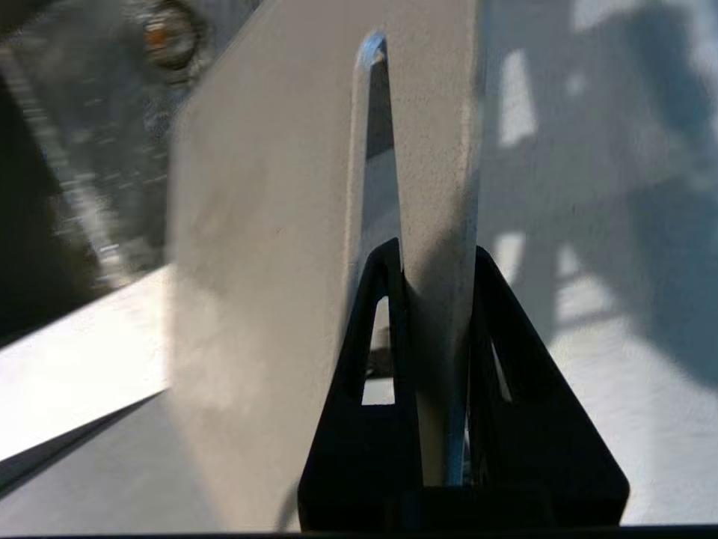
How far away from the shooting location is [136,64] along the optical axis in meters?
0.699

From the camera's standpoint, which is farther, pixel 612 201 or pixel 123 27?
pixel 123 27

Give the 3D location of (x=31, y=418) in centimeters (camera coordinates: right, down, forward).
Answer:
(-32.9, 15.0, 49.8)

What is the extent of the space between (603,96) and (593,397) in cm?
21.5

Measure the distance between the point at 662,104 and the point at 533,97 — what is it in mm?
83

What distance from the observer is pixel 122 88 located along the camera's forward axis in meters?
0.709

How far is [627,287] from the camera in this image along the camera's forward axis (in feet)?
1.086

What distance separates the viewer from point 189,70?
2.215ft

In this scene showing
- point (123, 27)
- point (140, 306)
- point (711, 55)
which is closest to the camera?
point (711, 55)

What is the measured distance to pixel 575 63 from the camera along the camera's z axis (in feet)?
1.052

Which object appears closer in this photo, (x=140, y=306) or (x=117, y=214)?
(x=140, y=306)

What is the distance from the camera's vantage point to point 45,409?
1.604ft

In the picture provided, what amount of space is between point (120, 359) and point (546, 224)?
38.3 centimetres

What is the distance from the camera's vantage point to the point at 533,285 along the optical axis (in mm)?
345

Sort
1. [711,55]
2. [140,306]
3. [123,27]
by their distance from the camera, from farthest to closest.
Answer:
[123,27], [140,306], [711,55]

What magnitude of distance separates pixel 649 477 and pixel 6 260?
0.741 m

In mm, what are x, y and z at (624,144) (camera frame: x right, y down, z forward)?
(181, -85, 318)

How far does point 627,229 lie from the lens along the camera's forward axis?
0.325 m

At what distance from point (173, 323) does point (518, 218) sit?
0.900 feet

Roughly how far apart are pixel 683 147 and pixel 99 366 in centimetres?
50.8

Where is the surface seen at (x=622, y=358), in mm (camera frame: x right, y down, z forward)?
(192, 65, 339)

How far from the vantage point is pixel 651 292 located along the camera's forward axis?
327 mm
